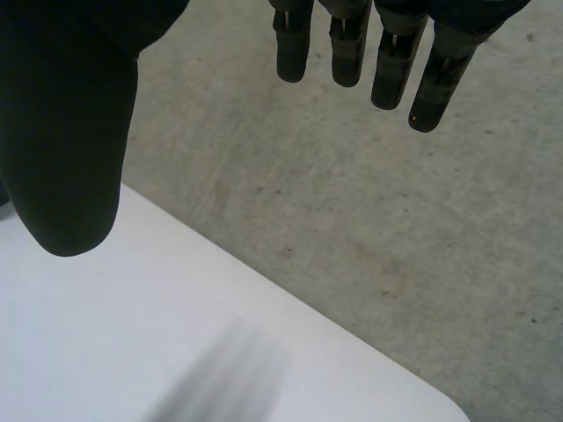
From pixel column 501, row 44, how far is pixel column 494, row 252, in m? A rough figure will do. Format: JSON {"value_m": 0.35}
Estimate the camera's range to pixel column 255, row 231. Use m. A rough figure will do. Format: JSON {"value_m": 0.71}
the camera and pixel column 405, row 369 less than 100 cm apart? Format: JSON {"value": true}
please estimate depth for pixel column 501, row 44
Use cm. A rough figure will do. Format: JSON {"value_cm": 55}
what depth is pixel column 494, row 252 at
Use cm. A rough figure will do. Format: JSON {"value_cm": 60}
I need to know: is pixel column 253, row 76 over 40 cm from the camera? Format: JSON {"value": true}
